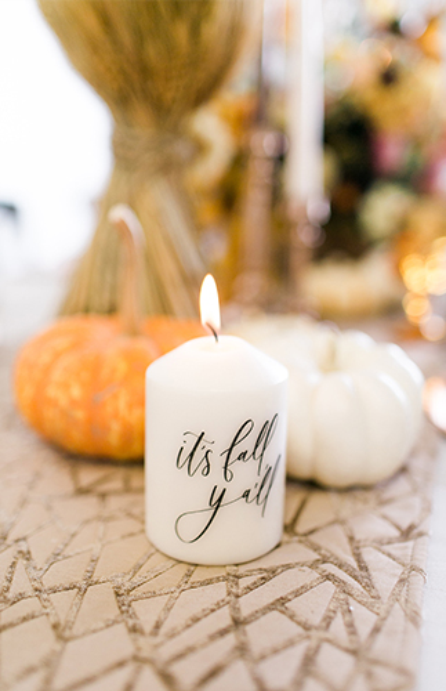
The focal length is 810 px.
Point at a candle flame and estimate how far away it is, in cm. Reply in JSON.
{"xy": [210, 304], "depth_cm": 27.8}
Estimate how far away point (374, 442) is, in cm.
32.7
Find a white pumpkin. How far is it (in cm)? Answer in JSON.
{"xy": [343, 401], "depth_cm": 32.2}
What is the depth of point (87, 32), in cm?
37.8
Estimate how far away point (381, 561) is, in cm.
28.4
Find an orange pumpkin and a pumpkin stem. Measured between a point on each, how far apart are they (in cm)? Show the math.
Orange pumpkin: pixel (94, 380), depth ≈ 34.3 cm
Pumpkin stem: pixel (129, 266), depth ≈ 35.1 cm
Offset across the image ≈ 5.1 cm
Depth offset = 35.1 - 34.3 = 0.8 cm
Distance = √(offset across the image² + depth offset²) = √(5.1² + 0.8²) = 5.2 cm
